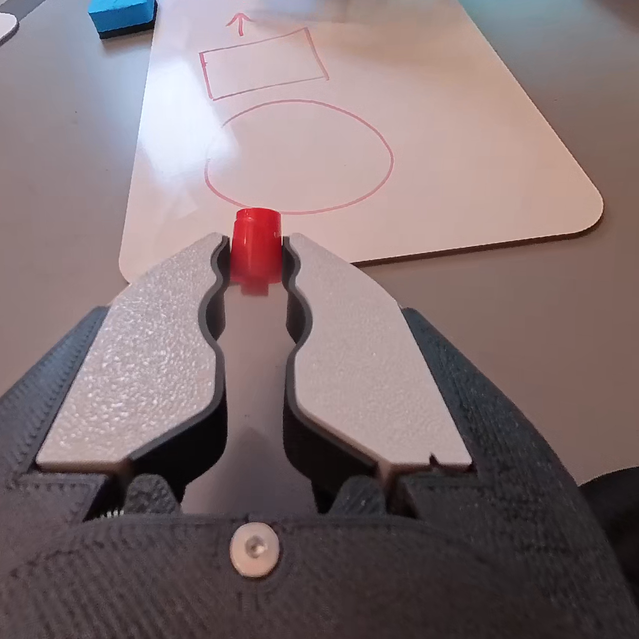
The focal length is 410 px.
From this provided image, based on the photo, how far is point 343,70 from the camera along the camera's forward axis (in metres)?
0.26

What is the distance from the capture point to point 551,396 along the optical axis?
0.17 metres

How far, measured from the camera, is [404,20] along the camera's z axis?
28.6 cm

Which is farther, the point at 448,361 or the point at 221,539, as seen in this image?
the point at 448,361

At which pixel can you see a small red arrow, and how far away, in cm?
[239,22], 29.6 cm

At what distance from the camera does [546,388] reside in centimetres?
17.1

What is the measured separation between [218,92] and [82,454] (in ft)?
0.87

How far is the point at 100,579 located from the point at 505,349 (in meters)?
0.16

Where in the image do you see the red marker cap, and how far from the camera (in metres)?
[255,249], 0.126 metres

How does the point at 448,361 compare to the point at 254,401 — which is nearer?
the point at 448,361

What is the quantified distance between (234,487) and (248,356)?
4.9cm

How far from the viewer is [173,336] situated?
84mm

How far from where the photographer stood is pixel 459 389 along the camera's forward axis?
0.08 m

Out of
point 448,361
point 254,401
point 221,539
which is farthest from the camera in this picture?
point 254,401

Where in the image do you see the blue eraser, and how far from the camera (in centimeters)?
[121, 4], 27.9 centimeters

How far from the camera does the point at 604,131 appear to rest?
0.23 meters

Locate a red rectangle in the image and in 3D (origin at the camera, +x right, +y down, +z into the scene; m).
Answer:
[263,64], at (-0.040, -0.181, 0.269)

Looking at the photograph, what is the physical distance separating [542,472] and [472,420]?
1.1 centimetres

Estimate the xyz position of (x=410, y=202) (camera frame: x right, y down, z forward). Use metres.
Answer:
(0.044, -0.060, 0.211)

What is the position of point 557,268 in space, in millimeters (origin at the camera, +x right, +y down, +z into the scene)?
(99, -24, 193)

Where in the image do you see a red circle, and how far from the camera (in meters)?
(298, 155), 0.228 meters

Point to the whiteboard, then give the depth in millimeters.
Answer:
(458, 147), 227 millimeters

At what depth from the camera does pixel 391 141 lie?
0.758 ft
